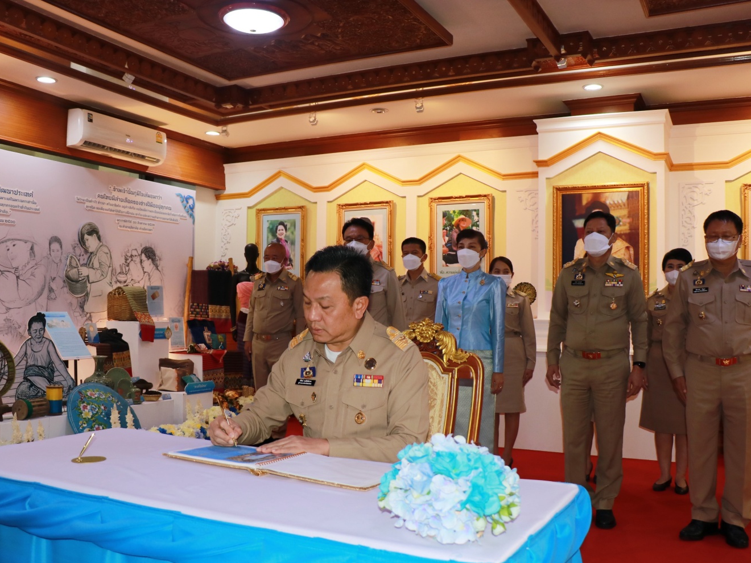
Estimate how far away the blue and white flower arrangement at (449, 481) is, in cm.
136.9
